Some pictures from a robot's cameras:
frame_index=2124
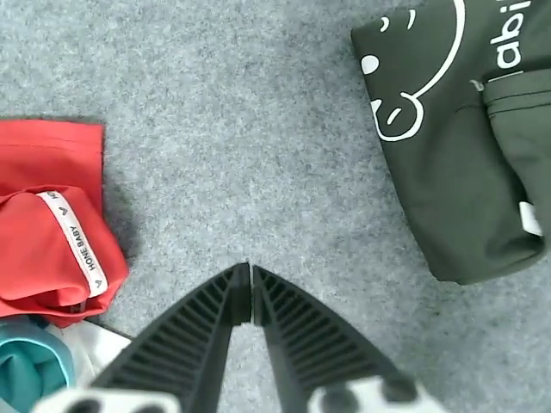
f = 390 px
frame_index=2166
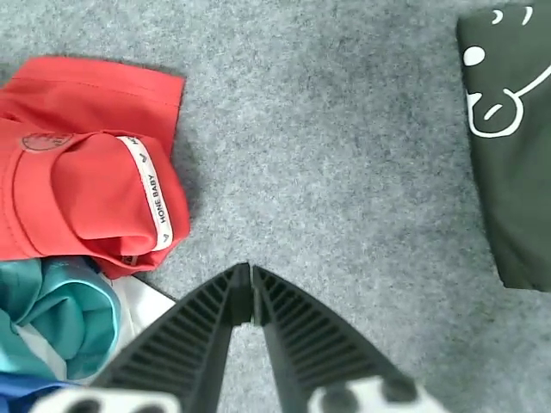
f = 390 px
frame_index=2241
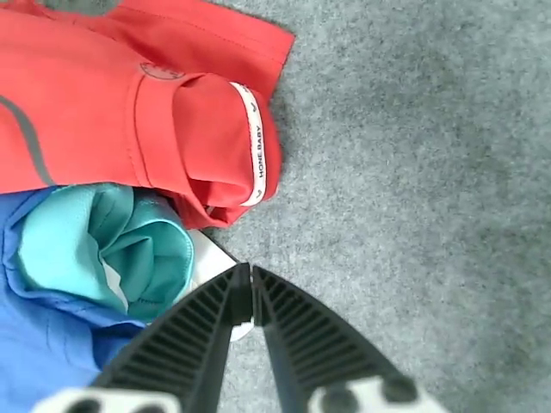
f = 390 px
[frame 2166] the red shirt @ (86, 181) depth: 187 millimetres.
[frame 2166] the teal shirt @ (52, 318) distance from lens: 217 millimetres.
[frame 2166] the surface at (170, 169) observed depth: 219 millimetres.
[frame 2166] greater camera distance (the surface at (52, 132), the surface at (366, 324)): The surface at (366, 324).
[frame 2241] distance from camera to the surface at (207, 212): 237 millimetres.
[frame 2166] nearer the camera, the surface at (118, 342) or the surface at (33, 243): The surface at (33, 243).
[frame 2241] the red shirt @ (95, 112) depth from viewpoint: 157 millimetres.
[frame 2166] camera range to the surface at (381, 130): 239 millimetres.
